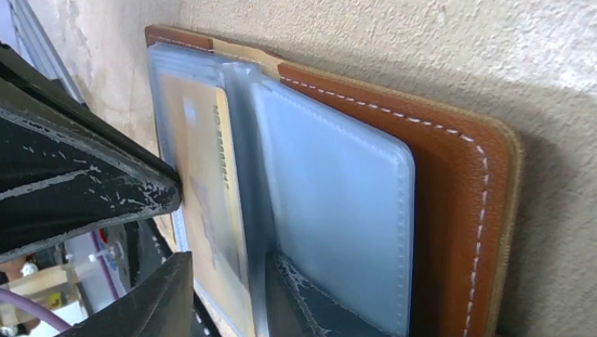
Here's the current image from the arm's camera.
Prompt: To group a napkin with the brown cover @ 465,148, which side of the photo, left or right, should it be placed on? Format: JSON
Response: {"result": "right"}

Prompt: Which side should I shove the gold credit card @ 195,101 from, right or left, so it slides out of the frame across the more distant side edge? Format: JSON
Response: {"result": "left"}

